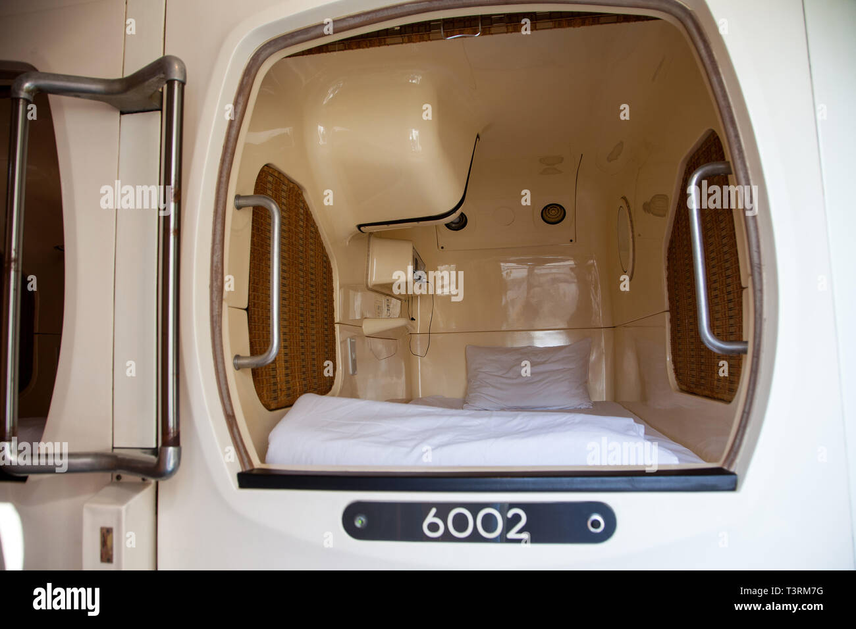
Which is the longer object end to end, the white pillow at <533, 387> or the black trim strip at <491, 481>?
The black trim strip wins.
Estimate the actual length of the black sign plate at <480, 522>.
Around 43.5 cm, longest side.
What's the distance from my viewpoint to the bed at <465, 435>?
About 113.2 cm.
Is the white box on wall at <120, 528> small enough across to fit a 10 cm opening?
no
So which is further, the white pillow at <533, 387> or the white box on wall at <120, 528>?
The white pillow is more distant.
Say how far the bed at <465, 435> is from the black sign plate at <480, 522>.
Just about 24.6 cm.
